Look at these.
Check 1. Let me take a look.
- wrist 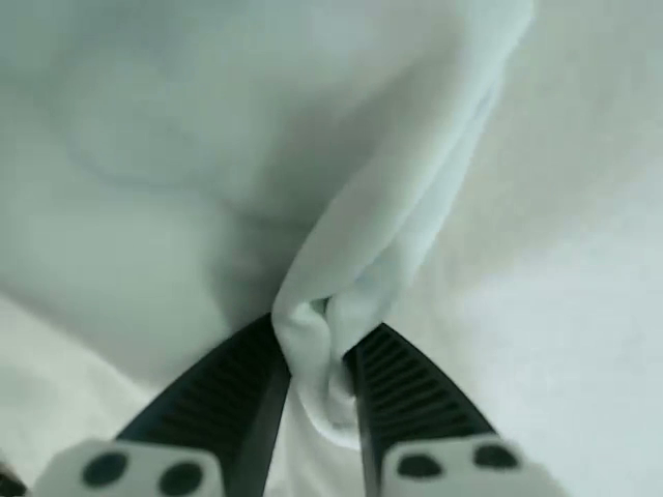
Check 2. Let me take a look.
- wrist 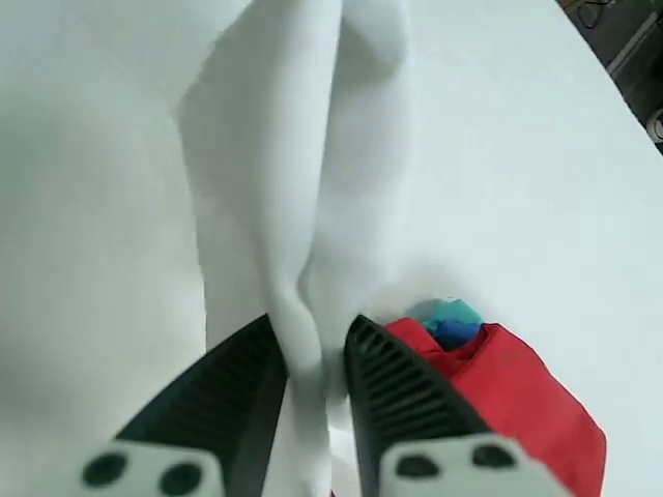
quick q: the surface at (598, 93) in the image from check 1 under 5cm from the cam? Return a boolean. false
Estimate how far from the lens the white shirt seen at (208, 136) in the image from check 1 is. roughly 10.6cm
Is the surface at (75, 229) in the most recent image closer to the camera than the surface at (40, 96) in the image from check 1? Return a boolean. false
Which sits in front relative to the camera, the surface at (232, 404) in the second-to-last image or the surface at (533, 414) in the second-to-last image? the surface at (232, 404) in the second-to-last image
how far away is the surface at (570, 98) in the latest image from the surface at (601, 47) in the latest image roughly 116.5cm
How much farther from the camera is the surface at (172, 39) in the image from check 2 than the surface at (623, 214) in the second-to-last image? 19.9cm
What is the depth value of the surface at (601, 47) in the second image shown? roughly 132.1cm
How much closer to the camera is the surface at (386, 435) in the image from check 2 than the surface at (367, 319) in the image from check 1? 3.4cm
